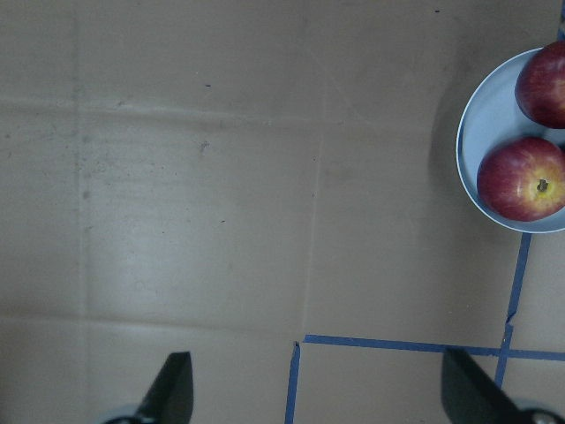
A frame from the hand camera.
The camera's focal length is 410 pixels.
Prompt: For alignment with the apple @ <521, 177>, what lateral step should the arm take?
Response: From here, 19.6 centimetres to the right.

Prompt: Where along the depth axis is the apple @ <521, 177>, counting from the camera?
Response: 36.2 centimetres from the camera.

Prompt: Robot, how far up or down in your own frame do you need to shift to line up with the apple @ <521, 177>?
Response: 6.8 centimetres up in the wrist view.

